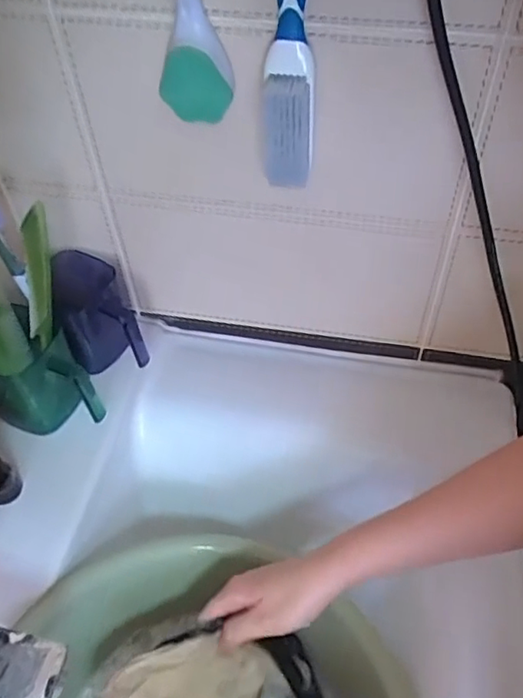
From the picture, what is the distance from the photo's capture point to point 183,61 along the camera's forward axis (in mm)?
386

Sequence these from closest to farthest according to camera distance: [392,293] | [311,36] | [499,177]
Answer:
[311,36] → [499,177] → [392,293]

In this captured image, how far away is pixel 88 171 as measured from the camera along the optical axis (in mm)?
503

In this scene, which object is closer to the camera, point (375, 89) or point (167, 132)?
point (375, 89)

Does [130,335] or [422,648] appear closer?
[422,648]

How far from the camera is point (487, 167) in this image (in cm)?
43.1

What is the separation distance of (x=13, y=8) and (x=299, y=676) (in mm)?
538

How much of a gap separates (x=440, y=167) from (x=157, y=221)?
0.814 feet

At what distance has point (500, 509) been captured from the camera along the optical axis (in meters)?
0.401

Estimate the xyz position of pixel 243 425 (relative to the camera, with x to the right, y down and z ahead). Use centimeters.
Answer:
(-1.8, 7.6, 58.8)

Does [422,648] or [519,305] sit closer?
[422,648]

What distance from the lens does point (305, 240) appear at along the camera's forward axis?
50.9 centimetres

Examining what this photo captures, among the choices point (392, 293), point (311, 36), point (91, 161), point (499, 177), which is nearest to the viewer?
point (311, 36)

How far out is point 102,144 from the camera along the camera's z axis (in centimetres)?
48.6

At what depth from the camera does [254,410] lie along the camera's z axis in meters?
0.586

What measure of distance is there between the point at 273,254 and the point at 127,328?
6.01 inches

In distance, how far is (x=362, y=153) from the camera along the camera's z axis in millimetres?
478

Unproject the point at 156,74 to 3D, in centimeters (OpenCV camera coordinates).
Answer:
(-7.6, -20.0, 42.9)

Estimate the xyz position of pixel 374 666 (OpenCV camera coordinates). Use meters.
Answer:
(0.087, 0.245, 0.456)

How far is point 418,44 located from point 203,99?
5.81 inches

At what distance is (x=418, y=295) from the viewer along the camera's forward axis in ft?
1.787

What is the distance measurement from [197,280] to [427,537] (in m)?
0.318

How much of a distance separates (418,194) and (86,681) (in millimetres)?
512
